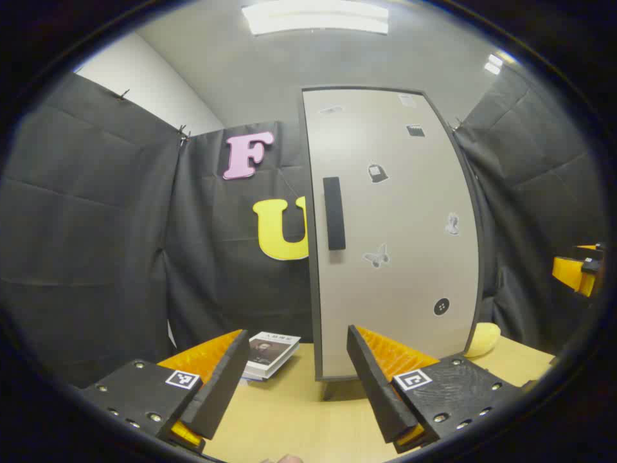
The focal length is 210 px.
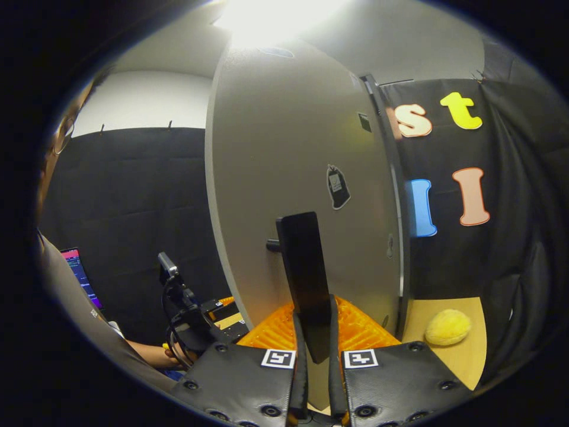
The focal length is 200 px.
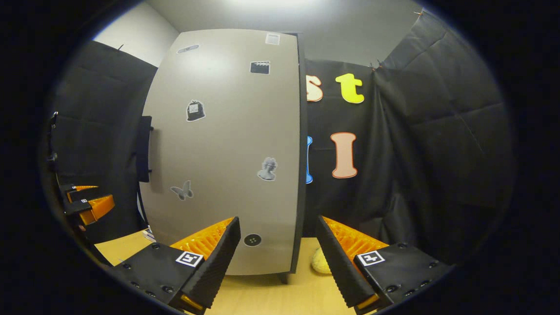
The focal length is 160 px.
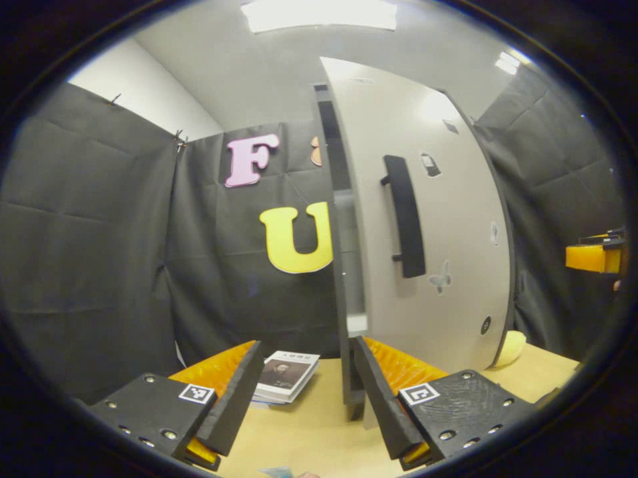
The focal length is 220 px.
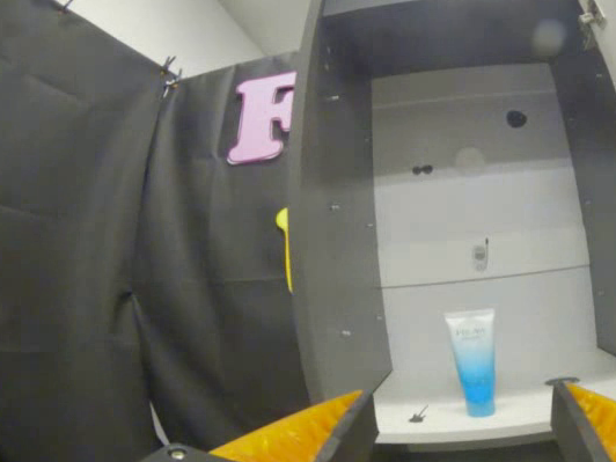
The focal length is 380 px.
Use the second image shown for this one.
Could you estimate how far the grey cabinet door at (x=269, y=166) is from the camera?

13.9cm

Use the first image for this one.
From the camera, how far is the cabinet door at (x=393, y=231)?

37.8cm

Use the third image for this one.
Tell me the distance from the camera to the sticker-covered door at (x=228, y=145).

28.9cm

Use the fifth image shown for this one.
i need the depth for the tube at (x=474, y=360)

33.8cm

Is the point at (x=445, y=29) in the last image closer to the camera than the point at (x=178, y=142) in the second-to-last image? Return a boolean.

True

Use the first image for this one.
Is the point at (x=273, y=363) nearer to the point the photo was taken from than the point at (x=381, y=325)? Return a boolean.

False

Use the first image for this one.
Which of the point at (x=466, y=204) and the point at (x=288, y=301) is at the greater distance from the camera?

The point at (x=288, y=301)

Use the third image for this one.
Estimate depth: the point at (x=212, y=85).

27.7cm

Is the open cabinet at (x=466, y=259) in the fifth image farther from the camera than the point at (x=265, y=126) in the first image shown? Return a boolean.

False

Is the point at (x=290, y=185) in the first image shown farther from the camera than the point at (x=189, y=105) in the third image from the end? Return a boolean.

True

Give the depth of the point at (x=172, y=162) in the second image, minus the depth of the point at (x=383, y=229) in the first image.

54.7cm

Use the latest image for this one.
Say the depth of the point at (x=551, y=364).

46.2cm

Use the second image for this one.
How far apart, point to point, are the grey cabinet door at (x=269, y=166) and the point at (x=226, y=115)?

5.6cm

